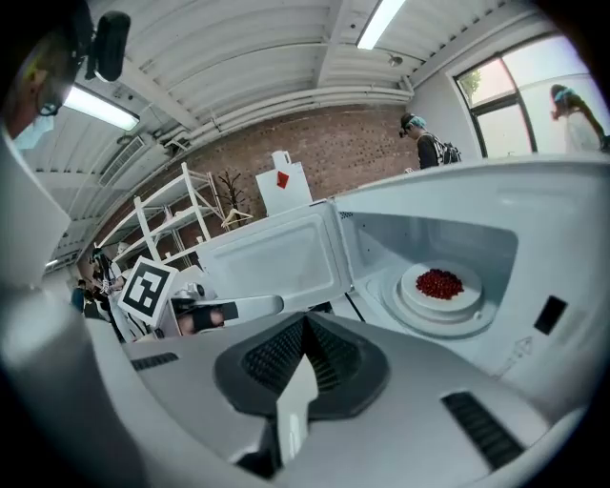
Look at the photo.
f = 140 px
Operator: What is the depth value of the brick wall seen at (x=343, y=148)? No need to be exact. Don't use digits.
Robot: One hundred seventy-seven centimetres
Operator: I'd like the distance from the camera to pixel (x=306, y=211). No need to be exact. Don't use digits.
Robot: Twenty-seven centimetres
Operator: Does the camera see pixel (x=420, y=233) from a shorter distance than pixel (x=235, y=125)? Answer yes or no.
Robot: Yes
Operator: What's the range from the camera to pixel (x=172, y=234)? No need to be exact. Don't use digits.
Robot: One hundred seventy-four centimetres
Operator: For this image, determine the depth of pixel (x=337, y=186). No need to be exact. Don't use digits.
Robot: One hundred eighty-eight centimetres
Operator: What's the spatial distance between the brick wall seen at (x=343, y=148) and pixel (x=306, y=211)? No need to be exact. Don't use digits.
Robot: Two hundred two centimetres
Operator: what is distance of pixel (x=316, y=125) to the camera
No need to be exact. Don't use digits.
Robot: One hundred sixty-eight centimetres
